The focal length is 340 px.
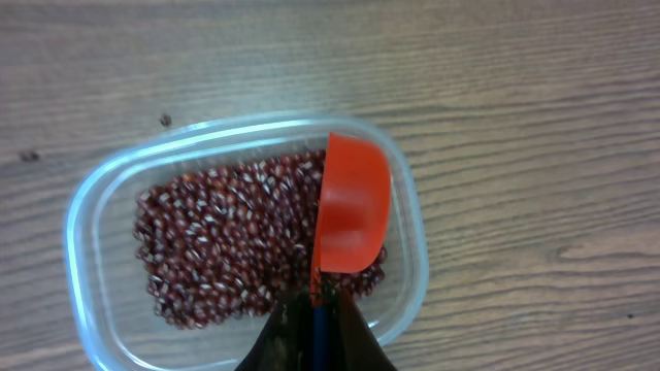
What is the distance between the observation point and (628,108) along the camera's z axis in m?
0.262

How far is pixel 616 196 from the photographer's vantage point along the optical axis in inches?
10.17

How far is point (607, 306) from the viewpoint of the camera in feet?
0.838

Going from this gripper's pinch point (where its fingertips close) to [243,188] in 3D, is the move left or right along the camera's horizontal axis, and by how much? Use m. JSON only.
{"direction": "left", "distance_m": 0.047}

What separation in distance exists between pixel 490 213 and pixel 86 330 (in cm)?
24.8

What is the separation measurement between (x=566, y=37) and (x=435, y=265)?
20.3 centimetres

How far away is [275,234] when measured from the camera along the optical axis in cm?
19.2

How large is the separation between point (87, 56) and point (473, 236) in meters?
0.288

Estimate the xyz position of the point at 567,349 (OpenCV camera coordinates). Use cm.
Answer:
(18.2, 12.5, 25.0)

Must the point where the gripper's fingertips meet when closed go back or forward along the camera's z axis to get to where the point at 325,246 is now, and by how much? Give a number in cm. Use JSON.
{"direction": "forward", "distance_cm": 3.1}

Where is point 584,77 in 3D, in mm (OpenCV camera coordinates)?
(200, -83, 257)

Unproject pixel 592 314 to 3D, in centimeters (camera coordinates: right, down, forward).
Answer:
(20.3, 10.0, 25.3)

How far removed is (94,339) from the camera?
0.460ft

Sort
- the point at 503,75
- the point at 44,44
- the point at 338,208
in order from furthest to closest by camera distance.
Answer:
the point at 503,75, the point at 44,44, the point at 338,208

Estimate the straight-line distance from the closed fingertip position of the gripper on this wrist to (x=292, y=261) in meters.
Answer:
0.100

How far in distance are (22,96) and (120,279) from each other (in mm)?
129

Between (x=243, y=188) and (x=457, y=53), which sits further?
(x=457, y=53)

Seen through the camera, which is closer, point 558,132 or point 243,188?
point 243,188

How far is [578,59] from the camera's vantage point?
0.257 meters

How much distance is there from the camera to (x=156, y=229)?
0.585 feet

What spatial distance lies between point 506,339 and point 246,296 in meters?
0.193

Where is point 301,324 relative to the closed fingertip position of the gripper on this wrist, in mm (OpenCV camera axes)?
(-5, -5, -23)

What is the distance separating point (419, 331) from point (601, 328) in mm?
147

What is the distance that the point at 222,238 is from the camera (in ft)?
0.607

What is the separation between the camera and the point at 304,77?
22.9cm

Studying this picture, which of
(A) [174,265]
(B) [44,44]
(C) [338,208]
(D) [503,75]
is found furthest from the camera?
(D) [503,75]
